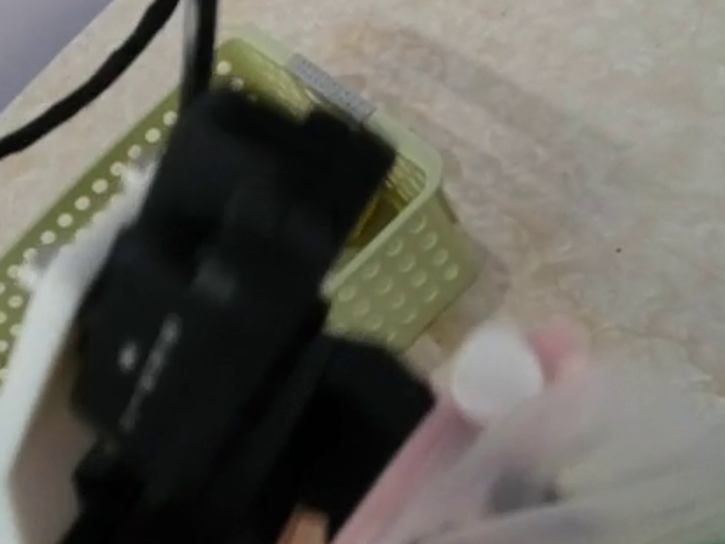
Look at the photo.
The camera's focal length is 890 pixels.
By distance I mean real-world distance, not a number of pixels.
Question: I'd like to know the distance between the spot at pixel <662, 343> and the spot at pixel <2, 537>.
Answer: 31.9 centimetres

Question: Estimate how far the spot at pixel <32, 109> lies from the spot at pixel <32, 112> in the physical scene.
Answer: 0.6 centimetres

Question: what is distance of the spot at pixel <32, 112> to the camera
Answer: 75.3 centimetres

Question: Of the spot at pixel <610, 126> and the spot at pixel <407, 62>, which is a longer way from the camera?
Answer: The spot at pixel <407, 62>

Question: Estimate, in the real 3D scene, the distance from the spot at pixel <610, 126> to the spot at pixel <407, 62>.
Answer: 15.2 centimetres

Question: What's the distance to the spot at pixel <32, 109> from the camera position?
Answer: 75.7 centimetres

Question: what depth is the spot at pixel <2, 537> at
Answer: 14.4 centimetres

